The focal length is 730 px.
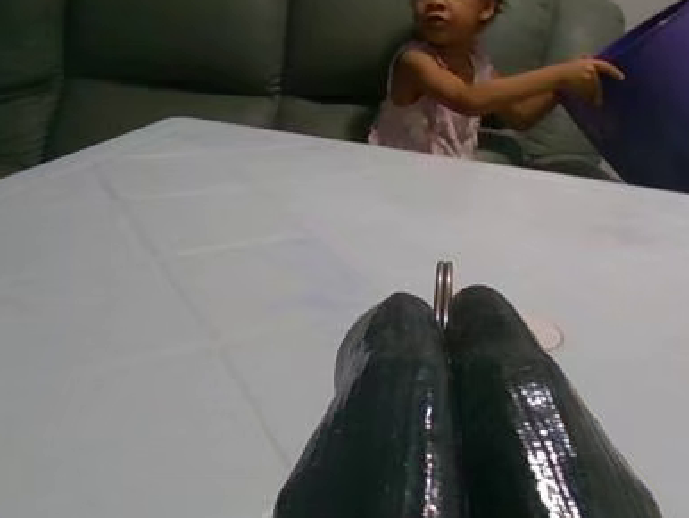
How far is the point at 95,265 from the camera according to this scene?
409 millimetres

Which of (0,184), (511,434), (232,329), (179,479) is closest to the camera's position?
(511,434)

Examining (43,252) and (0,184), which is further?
(0,184)

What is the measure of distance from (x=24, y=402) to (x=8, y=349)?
0.04 metres

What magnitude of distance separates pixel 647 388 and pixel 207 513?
218 millimetres

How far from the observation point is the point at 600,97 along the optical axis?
106.5 cm

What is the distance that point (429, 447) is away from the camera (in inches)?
2.50

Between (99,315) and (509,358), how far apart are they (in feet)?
1.02

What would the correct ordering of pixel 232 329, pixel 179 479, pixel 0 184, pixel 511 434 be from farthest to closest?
pixel 0 184 → pixel 232 329 → pixel 179 479 → pixel 511 434

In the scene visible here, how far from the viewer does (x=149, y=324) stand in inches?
13.79

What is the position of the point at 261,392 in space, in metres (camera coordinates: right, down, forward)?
(-0.034, 0.055, 0.301)

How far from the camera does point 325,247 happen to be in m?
0.47

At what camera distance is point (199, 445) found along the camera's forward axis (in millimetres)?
264

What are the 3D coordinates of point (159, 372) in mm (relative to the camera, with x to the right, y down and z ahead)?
(-78, 48, 309)

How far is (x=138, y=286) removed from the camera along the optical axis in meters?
0.39

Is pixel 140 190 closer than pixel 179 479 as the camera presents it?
No

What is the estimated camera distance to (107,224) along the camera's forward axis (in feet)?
1.56

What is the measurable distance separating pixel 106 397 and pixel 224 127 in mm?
542

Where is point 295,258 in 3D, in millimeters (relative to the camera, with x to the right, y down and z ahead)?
(-30, 0, 451)

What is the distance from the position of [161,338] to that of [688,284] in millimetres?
349

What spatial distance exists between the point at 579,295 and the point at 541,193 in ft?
0.99

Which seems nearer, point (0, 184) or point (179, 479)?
point (179, 479)

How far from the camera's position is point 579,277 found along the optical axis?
467mm
